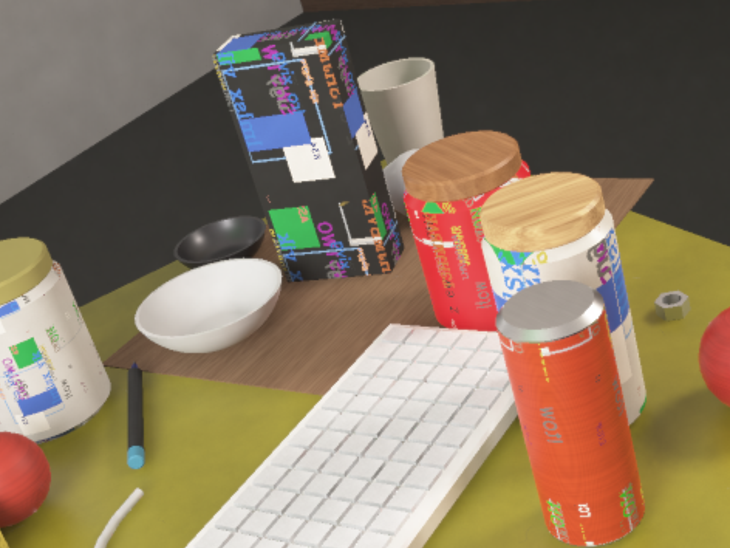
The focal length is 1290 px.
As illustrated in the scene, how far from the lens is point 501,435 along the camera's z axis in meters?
0.756

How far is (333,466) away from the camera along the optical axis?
0.749 meters

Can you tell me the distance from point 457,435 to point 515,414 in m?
0.047

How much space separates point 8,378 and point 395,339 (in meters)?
0.258

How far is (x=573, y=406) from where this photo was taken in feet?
2.002

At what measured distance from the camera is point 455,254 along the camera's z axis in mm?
832

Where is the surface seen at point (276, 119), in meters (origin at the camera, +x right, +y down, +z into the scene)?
(-0.064, -0.112, 0.941)

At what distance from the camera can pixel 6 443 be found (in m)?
0.802

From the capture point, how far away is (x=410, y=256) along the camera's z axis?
998mm

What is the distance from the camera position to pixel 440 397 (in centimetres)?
78.8

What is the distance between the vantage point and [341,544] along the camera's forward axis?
68.5cm

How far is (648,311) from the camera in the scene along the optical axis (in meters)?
0.839

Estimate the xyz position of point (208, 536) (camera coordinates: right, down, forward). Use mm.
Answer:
(-87, 146, 722)

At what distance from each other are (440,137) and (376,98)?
2.76 inches

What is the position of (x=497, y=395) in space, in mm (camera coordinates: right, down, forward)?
(79, 73, 769)
